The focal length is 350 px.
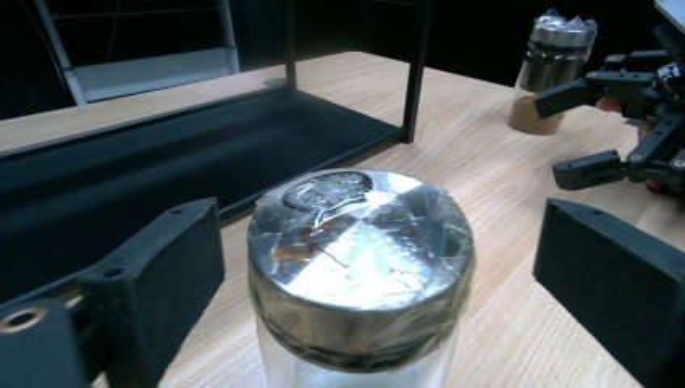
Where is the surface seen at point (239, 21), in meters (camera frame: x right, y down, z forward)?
(-0.500, -0.849, 1.714)

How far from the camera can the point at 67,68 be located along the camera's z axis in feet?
4.08

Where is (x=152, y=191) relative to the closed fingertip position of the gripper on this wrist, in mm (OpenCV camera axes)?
(-136, -10, 120)

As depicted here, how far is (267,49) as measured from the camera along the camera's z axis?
1.90 metres

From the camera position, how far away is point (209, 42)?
1588 mm

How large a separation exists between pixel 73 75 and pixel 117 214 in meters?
1.42

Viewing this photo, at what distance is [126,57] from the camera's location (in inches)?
54.93

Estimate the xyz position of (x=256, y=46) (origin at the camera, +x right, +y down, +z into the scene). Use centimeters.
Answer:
(-45.0, -78.0, 183.5)

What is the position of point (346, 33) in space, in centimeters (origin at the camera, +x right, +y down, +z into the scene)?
(1.9, -66.2, 143.3)

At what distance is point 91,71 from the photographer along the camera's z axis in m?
1.30

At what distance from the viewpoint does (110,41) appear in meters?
1.34

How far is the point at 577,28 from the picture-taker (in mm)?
284

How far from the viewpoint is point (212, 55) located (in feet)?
5.05

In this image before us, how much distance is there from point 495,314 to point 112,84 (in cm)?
160.2

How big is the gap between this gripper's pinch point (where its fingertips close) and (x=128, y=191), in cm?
19.4

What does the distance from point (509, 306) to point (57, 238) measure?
24.4cm

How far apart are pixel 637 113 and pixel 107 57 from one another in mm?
1647

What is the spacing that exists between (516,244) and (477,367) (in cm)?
8.9

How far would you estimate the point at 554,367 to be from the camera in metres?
0.15

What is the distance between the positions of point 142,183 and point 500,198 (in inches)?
9.84
